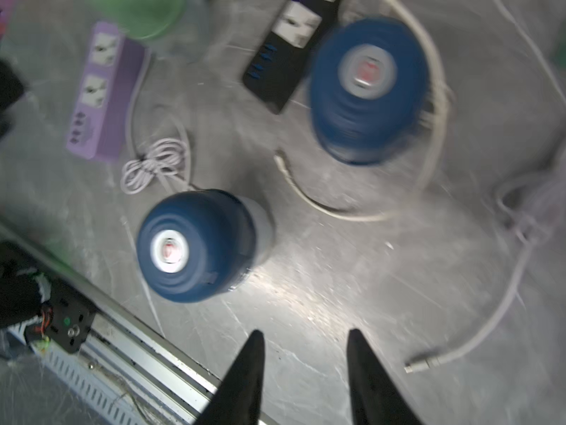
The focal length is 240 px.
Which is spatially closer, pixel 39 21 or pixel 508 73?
pixel 508 73

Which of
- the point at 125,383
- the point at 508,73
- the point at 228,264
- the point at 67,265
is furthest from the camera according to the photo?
the point at 67,265

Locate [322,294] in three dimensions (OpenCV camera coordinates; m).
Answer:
(0.045, 0.084, 0.264)

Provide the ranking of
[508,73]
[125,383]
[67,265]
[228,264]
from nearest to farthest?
[228,264], [508,73], [125,383], [67,265]

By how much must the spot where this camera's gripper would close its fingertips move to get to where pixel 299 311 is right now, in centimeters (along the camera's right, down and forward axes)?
(1.3, 5.6, 17.6)

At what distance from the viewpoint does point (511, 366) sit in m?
0.21

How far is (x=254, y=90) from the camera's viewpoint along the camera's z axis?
0.25m

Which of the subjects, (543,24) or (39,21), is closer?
(543,24)

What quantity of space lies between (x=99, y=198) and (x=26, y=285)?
13.9 cm

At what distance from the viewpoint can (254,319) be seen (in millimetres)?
288

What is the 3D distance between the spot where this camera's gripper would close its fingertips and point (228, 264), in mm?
103

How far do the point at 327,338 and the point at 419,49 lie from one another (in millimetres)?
257

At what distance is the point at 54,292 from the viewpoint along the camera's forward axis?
0.36 metres

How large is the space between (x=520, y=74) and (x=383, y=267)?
217 mm

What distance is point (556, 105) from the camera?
0.20 meters

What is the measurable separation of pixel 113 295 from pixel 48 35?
379 mm

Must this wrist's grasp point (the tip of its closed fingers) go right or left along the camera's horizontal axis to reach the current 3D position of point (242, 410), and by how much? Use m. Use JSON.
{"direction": "left", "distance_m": 0.018}

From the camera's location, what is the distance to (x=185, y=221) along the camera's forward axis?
0.18m

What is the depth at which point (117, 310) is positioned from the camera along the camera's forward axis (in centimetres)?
34.5

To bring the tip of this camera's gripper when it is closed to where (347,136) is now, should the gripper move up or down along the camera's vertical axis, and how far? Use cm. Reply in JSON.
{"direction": "up", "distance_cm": 9.4}

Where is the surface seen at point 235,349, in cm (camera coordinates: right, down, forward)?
(-5.6, 15.4, 29.6)

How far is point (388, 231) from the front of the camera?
0.24m

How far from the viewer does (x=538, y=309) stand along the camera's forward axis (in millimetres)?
206

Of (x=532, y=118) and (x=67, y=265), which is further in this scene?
(x=67, y=265)

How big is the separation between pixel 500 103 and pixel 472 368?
24.2cm

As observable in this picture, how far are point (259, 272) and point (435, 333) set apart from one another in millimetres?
194

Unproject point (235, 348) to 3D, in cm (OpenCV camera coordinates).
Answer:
(-5.6, 15.3, 29.6)
